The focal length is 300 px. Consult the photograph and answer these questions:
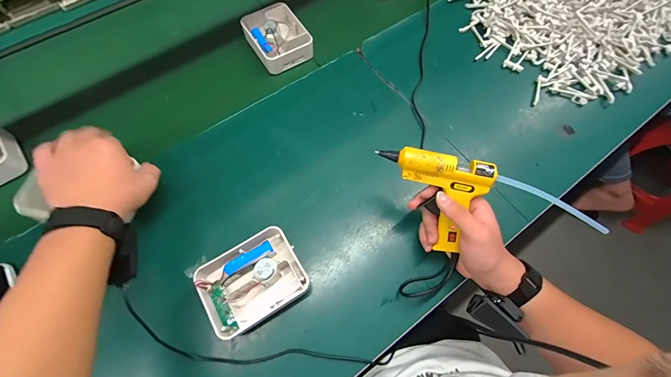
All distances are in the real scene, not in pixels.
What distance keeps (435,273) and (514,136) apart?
284 millimetres

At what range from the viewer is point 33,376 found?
0.230 metres

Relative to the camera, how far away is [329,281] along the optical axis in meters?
0.429

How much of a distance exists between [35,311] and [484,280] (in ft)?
1.533

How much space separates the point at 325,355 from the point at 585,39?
0.735m

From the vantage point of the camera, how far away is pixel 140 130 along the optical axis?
1.760ft

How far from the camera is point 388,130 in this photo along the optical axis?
0.529 m

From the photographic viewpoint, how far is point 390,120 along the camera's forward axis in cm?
53.3

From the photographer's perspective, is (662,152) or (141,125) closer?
(141,125)

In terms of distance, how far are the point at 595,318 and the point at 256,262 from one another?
1.460ft

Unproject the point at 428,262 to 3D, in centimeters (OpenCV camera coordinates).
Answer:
(13.5, 10.8, 44.1)

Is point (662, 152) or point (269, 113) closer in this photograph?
point (269, 113)

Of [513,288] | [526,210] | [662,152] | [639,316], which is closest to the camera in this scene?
[513,288]

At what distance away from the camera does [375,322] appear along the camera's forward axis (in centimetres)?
40.9

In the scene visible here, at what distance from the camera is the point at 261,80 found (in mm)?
590

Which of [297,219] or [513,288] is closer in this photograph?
[513,288]

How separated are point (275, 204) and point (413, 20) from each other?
0.452m

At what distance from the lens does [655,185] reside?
134.3 cm

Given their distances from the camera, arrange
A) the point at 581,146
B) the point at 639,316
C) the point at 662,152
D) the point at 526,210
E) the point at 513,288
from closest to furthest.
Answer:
the point at 513,288
the point at 526,210
the point at 581,146
the point at 639,316
the point at 662,152

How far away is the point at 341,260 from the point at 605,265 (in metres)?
1.084

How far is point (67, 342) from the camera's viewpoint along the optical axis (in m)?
0.263

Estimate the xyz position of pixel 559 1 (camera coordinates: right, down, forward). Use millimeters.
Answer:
(461, -385, 625)

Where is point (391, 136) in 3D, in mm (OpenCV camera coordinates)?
(96, -91, 527)
